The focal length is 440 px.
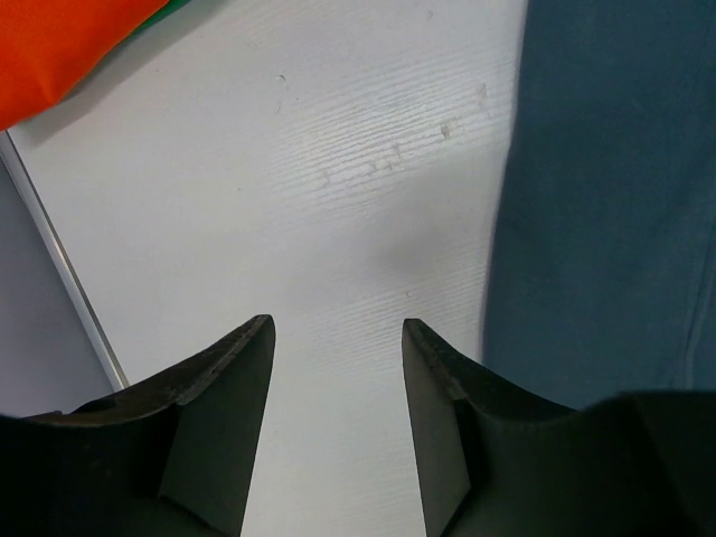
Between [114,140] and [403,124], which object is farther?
[114,140]

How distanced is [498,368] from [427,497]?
0.19m

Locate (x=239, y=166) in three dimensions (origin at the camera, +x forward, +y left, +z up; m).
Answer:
(0.280, 0.072, 0.070)

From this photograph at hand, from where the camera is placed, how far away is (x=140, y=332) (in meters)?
0.32

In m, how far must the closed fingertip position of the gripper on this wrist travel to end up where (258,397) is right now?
0.04

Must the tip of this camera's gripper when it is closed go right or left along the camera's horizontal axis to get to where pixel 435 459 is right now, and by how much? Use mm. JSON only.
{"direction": "right", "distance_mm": 24}

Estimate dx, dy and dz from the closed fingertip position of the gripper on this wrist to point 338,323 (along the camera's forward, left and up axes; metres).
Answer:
(0.146, 0.004, -0.016)

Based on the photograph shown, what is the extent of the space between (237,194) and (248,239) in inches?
1.21

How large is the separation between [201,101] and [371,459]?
0.27 m

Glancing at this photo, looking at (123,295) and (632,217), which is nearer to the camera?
(632,217)

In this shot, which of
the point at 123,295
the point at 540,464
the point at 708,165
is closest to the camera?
the point at 540,464

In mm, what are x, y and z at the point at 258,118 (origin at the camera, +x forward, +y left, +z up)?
(270, 58, 98)

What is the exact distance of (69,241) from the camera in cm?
31.2

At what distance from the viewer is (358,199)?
0.895 ft

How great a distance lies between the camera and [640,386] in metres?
0.27

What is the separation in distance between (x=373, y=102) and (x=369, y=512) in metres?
0.29

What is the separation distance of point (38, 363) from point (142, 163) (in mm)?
170

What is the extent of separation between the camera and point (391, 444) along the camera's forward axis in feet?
1.02

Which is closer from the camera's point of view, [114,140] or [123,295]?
[114,140]

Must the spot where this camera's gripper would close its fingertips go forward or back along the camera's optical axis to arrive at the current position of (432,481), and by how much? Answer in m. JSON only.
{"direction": "back", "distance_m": 0.047}

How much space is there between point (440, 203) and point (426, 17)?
104mm

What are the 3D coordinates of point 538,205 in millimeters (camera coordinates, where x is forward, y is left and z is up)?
(253, -108, 41)

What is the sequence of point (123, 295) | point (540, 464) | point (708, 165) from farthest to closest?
point (123, 295) → point (708, 165) → point (540, 464)

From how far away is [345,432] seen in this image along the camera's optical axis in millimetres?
315

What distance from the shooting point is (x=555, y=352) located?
27.2 centimetres

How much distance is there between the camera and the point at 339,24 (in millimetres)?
250

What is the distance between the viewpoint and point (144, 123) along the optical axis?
28.2cm
